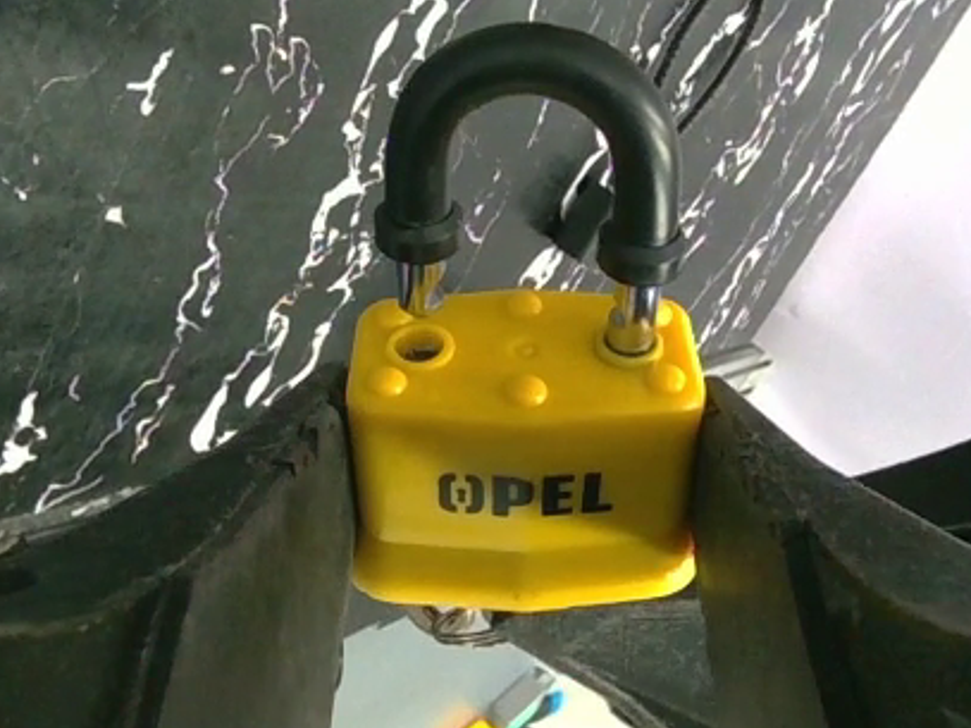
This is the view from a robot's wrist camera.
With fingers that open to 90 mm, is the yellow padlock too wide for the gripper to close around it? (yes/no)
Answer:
no
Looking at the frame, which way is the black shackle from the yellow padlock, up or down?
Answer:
up
